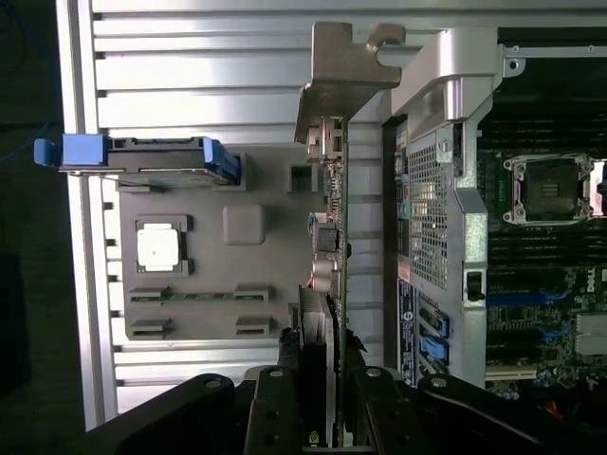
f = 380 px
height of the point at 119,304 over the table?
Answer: 0 mm
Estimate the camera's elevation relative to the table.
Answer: 409 mm
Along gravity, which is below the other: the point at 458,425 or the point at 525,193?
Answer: The point at 525,193
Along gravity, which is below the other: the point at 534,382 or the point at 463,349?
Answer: The point at 534,382
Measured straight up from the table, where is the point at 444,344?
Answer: 142 mm
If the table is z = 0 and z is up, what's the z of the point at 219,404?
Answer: 316 mm
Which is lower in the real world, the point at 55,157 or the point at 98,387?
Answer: The point at 98,387
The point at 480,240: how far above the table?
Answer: 166 mm
